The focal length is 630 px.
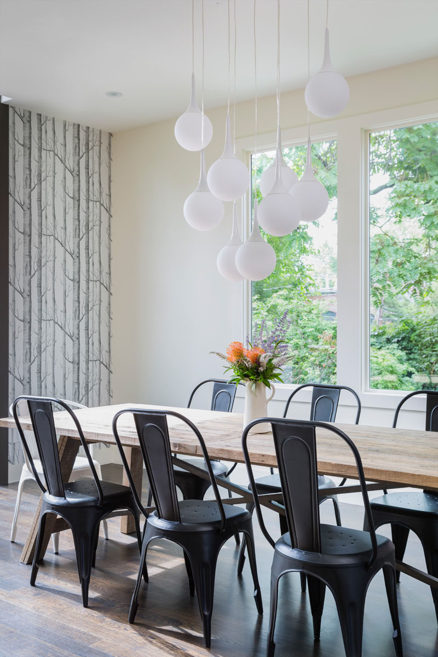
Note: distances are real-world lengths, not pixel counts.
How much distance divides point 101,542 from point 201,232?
2.50 metres

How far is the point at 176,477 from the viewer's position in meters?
3.20

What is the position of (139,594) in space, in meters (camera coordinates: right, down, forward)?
(-0.34, 1.15, 2.70)

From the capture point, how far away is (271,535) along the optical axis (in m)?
3.59

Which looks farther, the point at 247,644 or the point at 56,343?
the point at 56,343

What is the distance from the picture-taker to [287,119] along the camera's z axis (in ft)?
14.7

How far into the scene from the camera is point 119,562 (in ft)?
10.2

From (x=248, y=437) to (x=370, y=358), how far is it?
5.78 feet

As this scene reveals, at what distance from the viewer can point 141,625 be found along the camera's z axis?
7.92ft

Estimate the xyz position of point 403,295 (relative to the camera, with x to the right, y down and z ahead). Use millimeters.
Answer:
(1201, -216, 4074)

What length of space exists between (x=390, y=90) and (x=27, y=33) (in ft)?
7.37

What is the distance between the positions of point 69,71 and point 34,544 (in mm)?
2917

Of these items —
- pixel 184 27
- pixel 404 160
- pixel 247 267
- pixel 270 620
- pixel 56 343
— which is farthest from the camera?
pixel 56 343

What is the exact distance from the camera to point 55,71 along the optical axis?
13.4 feet

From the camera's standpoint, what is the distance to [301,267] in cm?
453

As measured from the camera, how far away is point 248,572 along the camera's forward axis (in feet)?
9.84

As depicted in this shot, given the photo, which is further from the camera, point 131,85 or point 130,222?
point 130,222

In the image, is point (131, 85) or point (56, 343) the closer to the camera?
point (131, 85)

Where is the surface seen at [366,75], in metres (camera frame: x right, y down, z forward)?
(0.97, -1.66, 4.12)

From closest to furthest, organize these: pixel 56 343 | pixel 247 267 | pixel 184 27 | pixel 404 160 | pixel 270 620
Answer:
pixel 270 620 < pixel 247 267 < pixel 184 27 < pixel 404 160 < pixel 56 343

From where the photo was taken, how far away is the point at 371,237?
13.8 feet

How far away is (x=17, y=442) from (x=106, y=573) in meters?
2.08

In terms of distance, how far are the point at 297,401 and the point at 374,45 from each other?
232 centimetres
